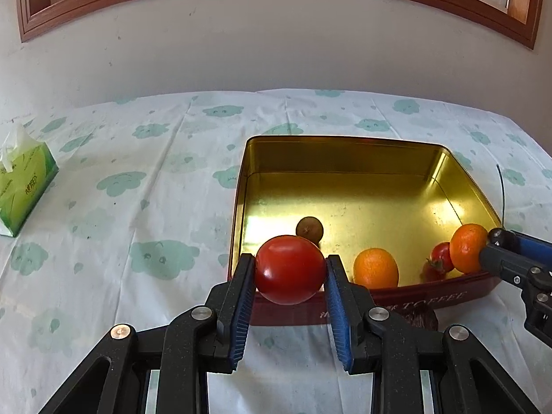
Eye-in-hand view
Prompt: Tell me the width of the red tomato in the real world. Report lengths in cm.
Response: 2.8 cm

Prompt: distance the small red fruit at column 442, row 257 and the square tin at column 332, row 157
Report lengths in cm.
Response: 16.0 cm

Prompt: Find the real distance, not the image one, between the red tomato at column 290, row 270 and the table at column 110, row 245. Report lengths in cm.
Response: 20.9 cm

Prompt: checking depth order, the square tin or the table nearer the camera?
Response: The table

